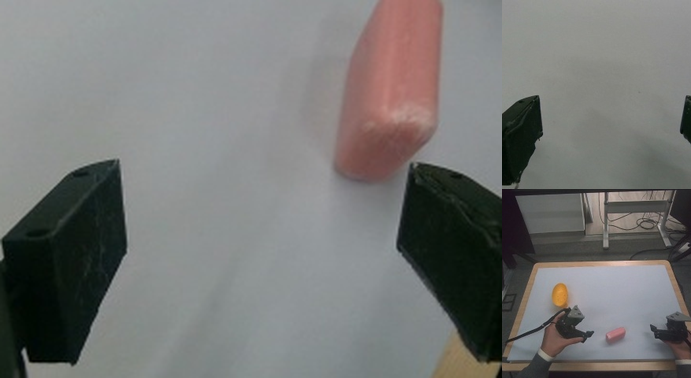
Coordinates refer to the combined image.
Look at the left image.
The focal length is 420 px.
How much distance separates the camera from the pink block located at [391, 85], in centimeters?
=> 17.0
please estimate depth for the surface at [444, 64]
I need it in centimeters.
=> 24.6
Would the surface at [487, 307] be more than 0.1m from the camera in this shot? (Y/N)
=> N
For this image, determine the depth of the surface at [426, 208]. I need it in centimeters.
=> 9.7
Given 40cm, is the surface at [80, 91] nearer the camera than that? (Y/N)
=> Y
